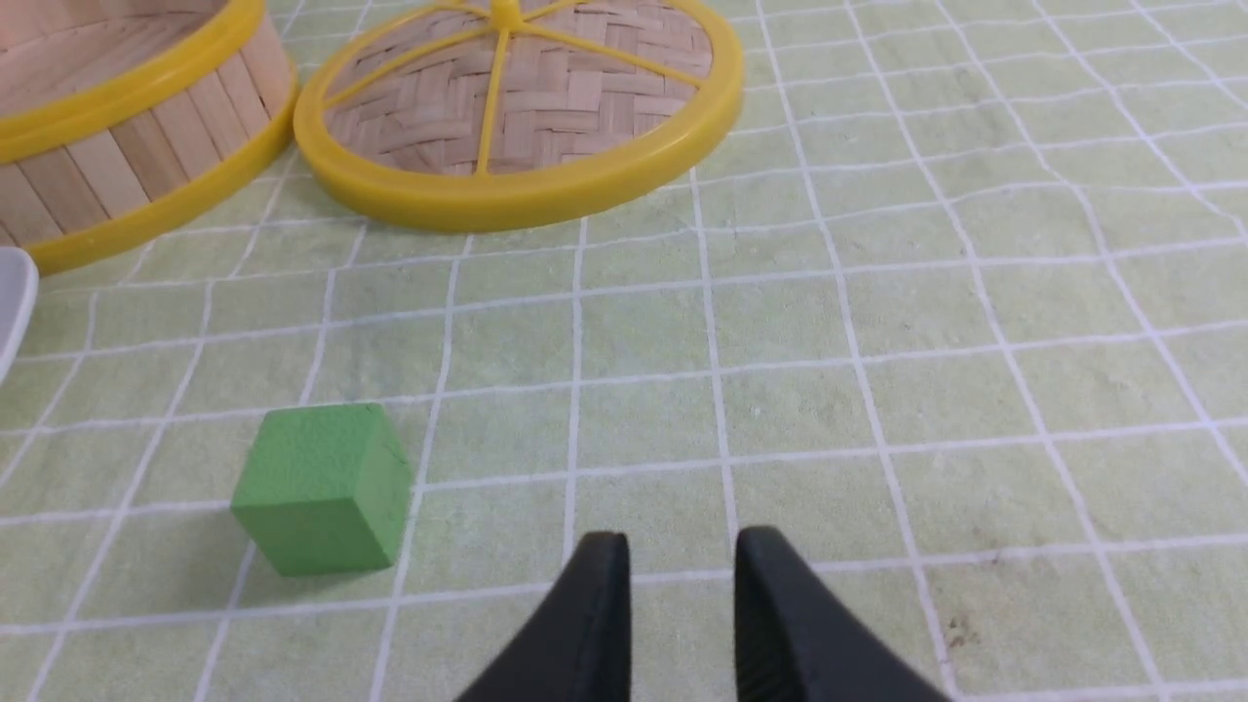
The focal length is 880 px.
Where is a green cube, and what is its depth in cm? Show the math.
Pixel: (322, 488)
Edge pixels: (232, 497), (412, 483)
Span in the image = √((412 − 232)² + (497 − 483)²) = 181 px
Real span ≈ 5.3 cm
Depth = focal length × real span ÷ span in the image = 880 × 5.3 ÷ 181 = 25.8 cm
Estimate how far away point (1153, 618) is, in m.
0.223
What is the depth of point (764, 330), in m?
0.313
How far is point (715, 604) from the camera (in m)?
0.239
